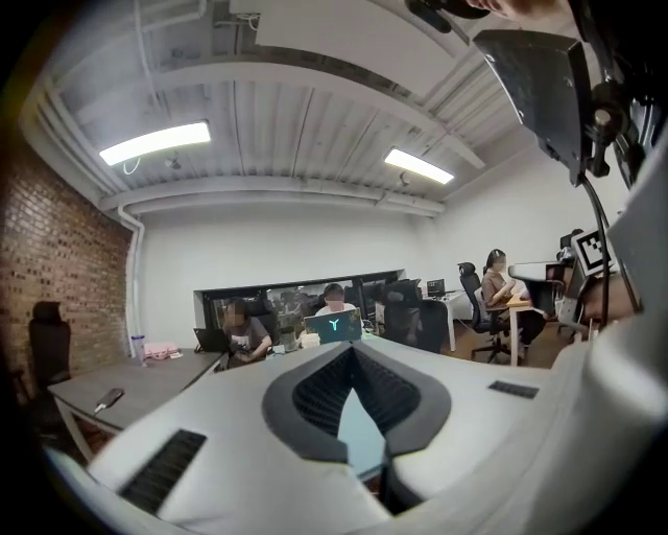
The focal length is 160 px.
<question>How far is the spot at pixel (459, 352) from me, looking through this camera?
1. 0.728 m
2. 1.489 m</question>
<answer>2.</answer>
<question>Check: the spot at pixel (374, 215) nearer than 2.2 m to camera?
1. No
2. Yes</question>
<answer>1.</answer>
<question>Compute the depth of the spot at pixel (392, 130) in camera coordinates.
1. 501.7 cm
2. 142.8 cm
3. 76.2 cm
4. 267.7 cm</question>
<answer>2.</answer>
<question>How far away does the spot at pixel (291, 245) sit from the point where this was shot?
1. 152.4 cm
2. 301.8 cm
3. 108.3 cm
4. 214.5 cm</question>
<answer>4.</answer>
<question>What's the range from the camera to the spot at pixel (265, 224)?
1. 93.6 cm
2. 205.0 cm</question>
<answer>2.</answer>
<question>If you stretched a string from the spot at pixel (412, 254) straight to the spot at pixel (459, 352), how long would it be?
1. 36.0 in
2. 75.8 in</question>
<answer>2.</answer>
